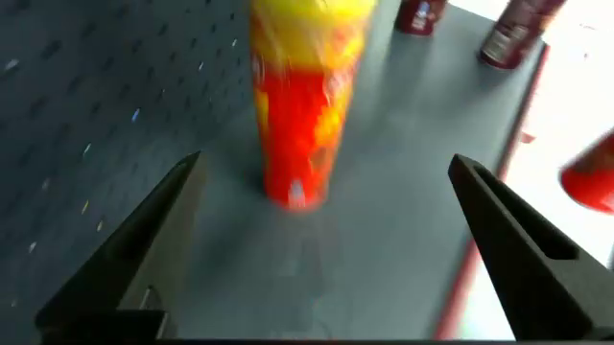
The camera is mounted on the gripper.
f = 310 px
Q: Now find how far the point at 272,251 is from the red can at 302,114.
A) 14.1 centimetres B) 27.8 centimetres C) 7.1 centimetres
A: A
Q: Estimate how far from the lens the point at 531,56 is.
A) 101.9 centimetres B) 47.6 centimetres
A: B
Q: What's the range from the camera to the point at 446,230?
A) 14.9 centimetres B) 30.5 centimetres
A: B
Q: What is the distance between the camera and the point at 232,146?
A) 10.7 centimetres B) 19.3 centimetres C) 35.1 centimetres D) 63.8 centimetres
A: C
Q: Quick check: how far is the point at 157,195 from the point at 448,287?
A) 83.6 centimetres B) 26.2 centimetres C) 46.8 centimetres D) 14.7 centimetres
A: B
Q: From this vantage point, how far off is the point at 157,195?
A) 4.6 centimetres B) 9.7 centimetres
A: B
Q: What distance separates the red can at 302,114 from the camera?
A) 20.3 centimetres B) 10.4 centimetres
A: A
